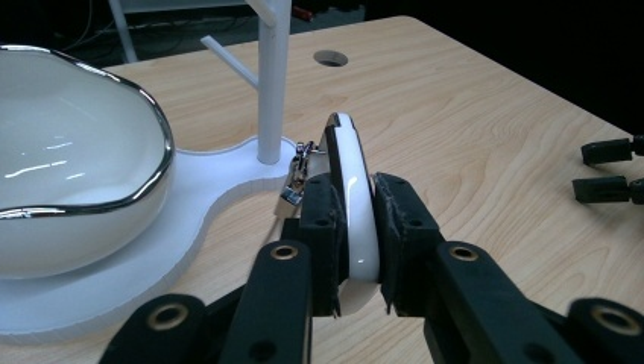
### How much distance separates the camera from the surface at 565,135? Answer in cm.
~40.5 centimeters

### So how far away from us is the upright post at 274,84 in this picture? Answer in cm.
~23.0 centimeters

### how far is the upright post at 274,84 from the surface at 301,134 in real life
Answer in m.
~0.116 meters

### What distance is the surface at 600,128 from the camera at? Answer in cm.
~42.9 centimeters

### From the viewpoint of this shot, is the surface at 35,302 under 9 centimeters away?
no

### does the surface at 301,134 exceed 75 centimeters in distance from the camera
no

